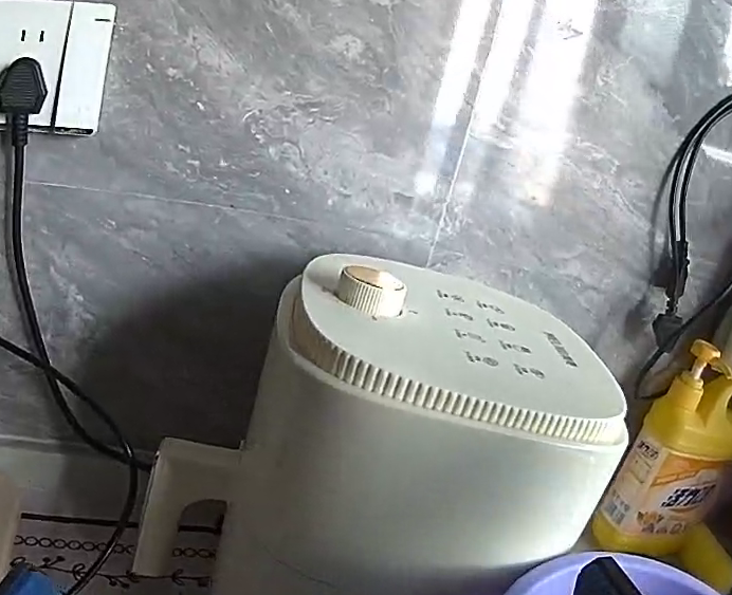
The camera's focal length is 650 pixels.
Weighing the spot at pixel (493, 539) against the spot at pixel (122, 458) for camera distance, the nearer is the spot at pixel (493, 539).
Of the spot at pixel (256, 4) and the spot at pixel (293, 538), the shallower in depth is the spot at pixel (293, 538).
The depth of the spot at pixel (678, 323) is 56 centimetres.
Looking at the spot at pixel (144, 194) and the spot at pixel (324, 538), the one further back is the spot at pixel (144, 194).
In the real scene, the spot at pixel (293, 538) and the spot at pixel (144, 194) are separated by 25 centimetres, point to point.
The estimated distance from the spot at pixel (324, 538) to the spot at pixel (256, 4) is 33 centimetres.
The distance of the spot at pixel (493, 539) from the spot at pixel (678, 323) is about 35 centimetres.
